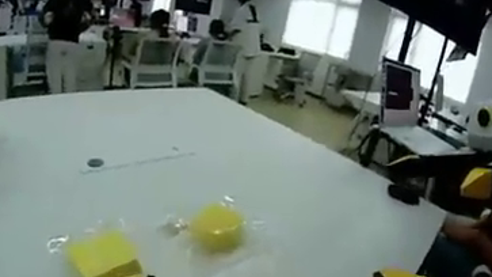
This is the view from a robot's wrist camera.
distance camera to the round block at [217, 224] (m) ... 0.429
the round block at [217, 224] width across (m) ... 0.083
camera depth of the square block at [102, 257] (m) ... 0.301
